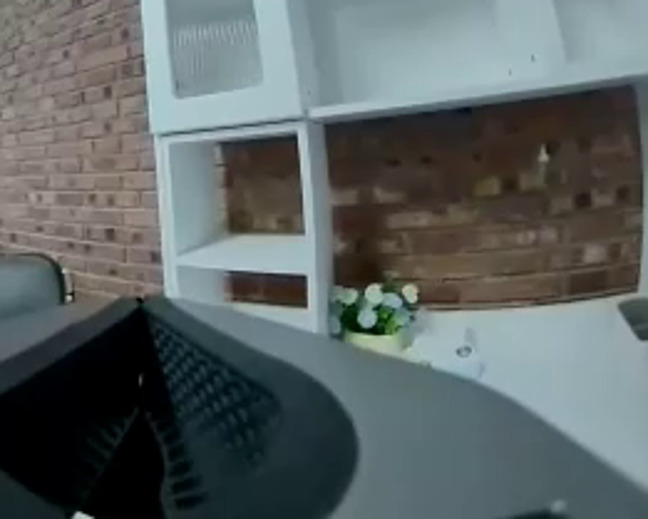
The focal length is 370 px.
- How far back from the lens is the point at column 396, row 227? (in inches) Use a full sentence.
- The camera is separated from the point at column 396, row 227 by 37.8 inches.
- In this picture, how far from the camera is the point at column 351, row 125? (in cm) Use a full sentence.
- The camera sees the point at column 351, row 125 at a depth of 90.1 centimetres.
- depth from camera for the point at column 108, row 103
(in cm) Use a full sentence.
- Relative to the camera, the point at column 108, row 103 sits at a depth of 96.7 centimetres.
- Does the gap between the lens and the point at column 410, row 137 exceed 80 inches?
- No
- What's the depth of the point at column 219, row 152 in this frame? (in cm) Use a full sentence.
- In this image, the depth of the point at column 219, row 152 is roughly 96.1 centimetres.
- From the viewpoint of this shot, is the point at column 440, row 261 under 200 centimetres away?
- Yes
